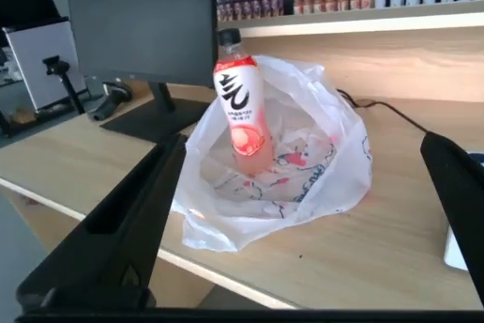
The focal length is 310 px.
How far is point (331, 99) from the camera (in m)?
0.481
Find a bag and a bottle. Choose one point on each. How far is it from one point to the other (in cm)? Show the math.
Bag: pixel (237, 207), depth ~ 39.1 cm
Bottle: pixel (237, 75), depth ~ 40.5 cm
Offset across the image ~ 17.0 cm
Depth offset = 40.5 - 39.1 = 1.4 cm
Distance = sqrt(offset across the image**2 + depth offset**2) = sqrt(17.0**2 + 1.4**2) = 17.1 cm
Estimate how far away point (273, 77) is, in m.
0.521
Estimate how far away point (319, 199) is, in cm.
37.3
